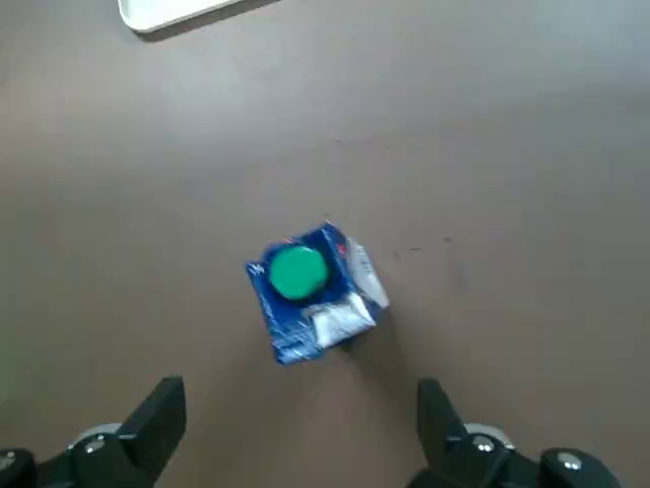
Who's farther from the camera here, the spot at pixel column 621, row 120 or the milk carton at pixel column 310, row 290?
The farther one is the spot at pixel column 621, row 120.
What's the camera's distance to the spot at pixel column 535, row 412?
It's about 39 cm away.
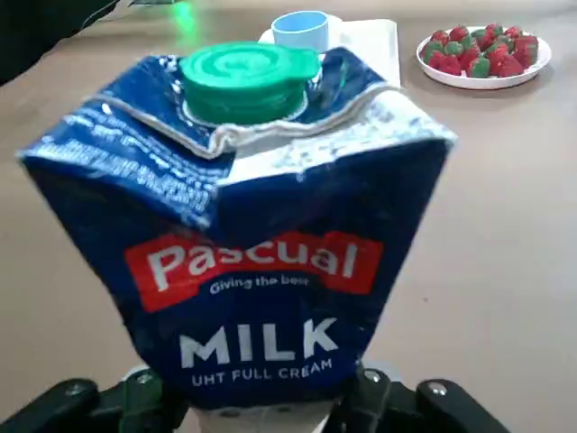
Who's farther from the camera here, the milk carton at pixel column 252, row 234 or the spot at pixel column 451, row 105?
The farther one is the spot at pixel column 451, row 105.
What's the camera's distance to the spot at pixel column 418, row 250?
It's about 32 cm away.
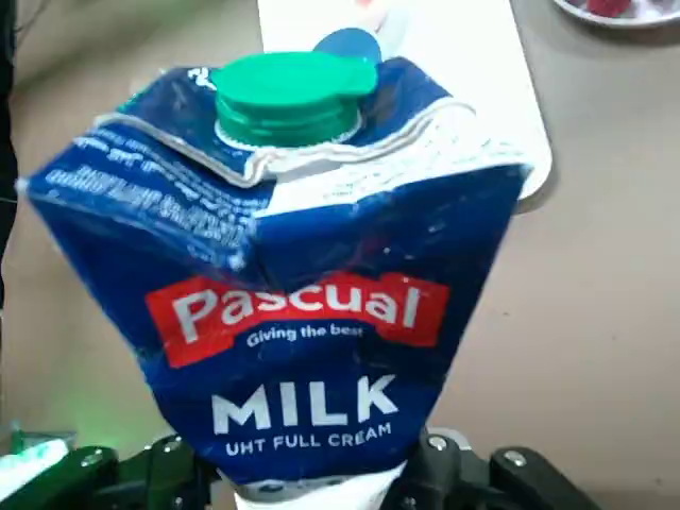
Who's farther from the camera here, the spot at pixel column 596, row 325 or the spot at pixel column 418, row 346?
The farther one is the spot at pixel column 596, row 325.
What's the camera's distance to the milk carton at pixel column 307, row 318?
It's about 8 cm away.
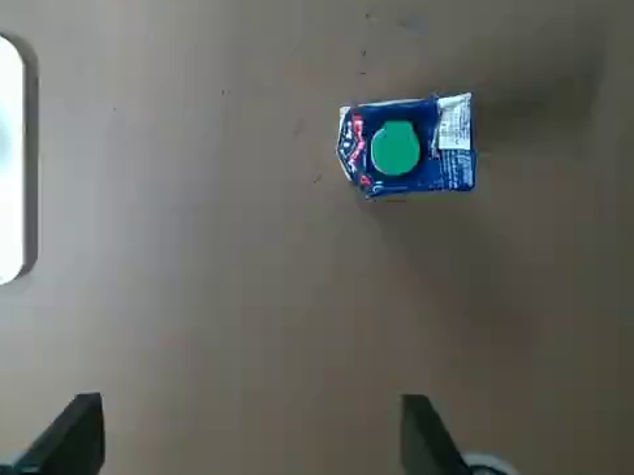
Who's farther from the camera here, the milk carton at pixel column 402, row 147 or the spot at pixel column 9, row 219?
The farther one is the spot at pixel column 9, row 219.
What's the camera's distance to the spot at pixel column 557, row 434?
It's about 59 cm away.
